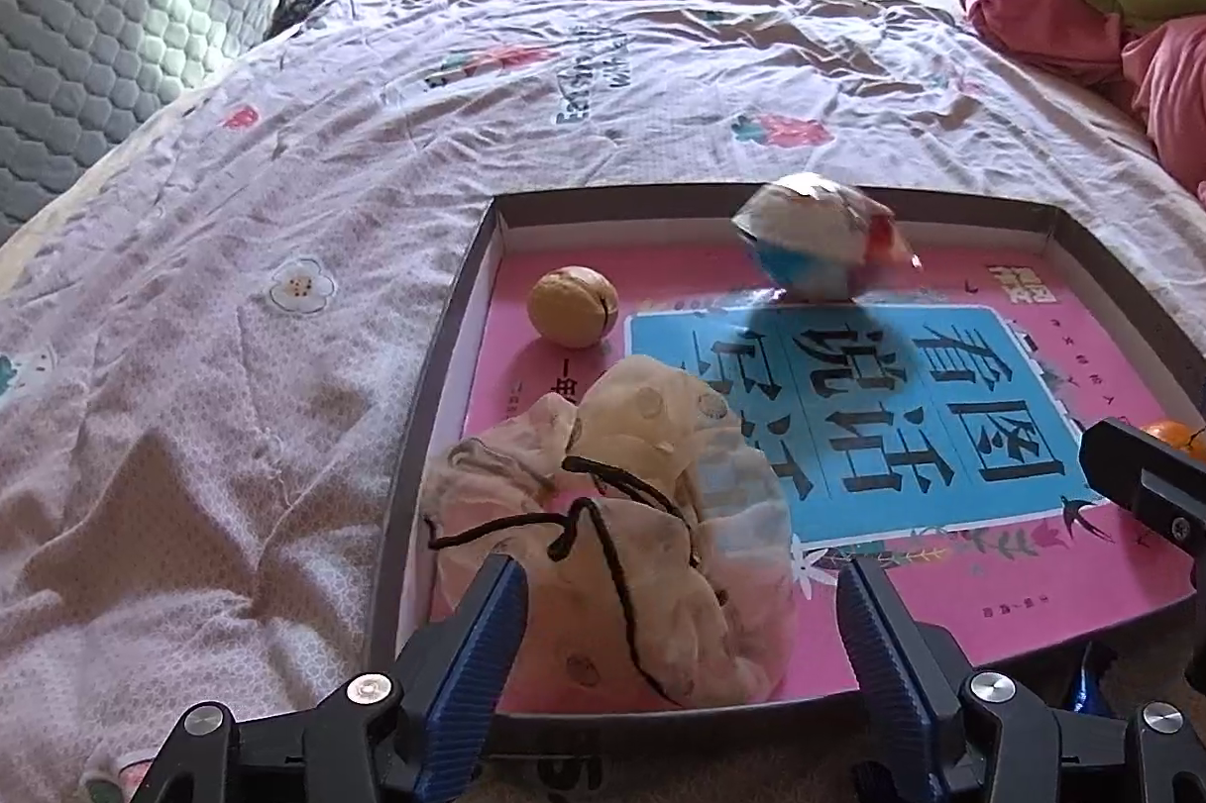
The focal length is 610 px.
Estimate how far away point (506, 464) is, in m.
0.141
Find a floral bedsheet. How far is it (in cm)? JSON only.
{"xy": [203, 324], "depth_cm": 21.0}
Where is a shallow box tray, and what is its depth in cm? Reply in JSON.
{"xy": [1075, 230], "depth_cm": 27.0}
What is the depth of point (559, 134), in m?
0.363
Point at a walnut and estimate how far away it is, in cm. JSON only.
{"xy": [575, 306], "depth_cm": 21.0}
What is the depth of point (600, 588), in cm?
11.8
